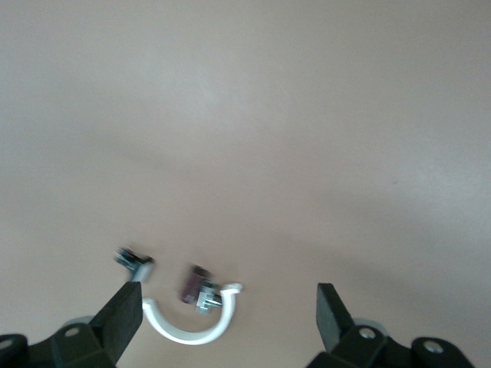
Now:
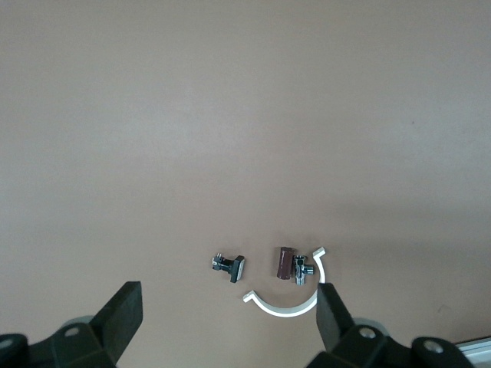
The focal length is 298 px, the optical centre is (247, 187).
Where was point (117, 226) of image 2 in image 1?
[32, 177]
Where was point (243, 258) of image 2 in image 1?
[153, 261]
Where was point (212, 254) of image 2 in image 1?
[120, 245]
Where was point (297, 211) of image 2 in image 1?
[226, 233]
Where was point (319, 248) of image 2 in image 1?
[235, 282]
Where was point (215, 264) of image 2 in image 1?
[118, 256]
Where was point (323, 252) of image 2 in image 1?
[238, 290]
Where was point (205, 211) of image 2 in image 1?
[127, 195]
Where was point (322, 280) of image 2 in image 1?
[226, 319]
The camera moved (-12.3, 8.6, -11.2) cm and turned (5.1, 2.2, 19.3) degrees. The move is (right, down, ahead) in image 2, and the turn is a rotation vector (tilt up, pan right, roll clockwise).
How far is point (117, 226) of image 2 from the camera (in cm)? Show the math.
Match in image 1: (32, 177)
Lens distortion: small
Without the rotation = (32, 177) rotated by (-5.1, -2.2, -19.3) degrees = (25, 280)
Parallax in x = 25 - 117 = -92 px
Pixels from centre = 25 - 247 = -222 px
Depth = (focal length * move right - pixels from centre * move ahead) / parallax = (298 * (-12.3) - (-222) * (-11.2)) / (-92) = (-3665.4 - 2486.4) / (-92) = -6151.8 / (-92) = 66.9 cm
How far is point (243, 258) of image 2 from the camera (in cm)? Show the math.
Match in image 1: (153, 261)
Lens distortion: small
Without the rotation = (153, 261) rotated by (-5.1, -2.2, -19.3) degrees = (173, 321)
Parallax in x = 173 - 243 = -70 px
Pixels from centre = 173 - 247 = -74 px
Depth = (focal length * move right - pixels from centre * move ahead) / parallax = (298 * (-12.3) - (-74) * (-11.2)) / (-70) = (-3665.4 - 828.8) / (-70) = -4494.2 / (-70) = 64.2 cm
